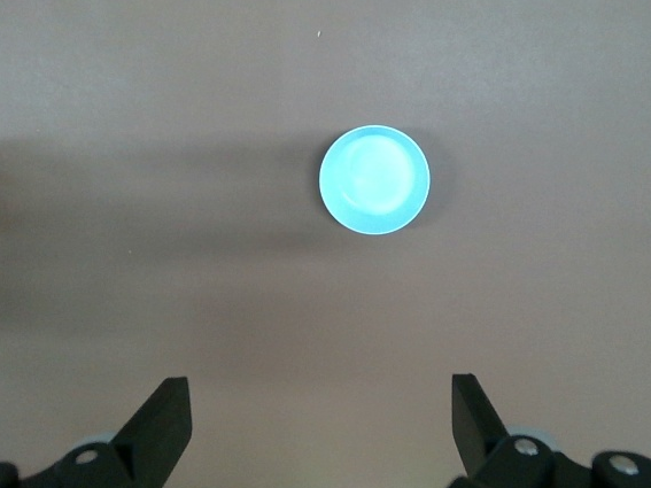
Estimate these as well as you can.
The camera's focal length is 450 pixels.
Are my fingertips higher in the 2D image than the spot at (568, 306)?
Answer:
Nope
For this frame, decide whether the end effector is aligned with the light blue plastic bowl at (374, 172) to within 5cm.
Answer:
Nope
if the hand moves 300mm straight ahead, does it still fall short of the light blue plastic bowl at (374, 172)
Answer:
Yep
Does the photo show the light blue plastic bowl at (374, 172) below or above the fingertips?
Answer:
Above
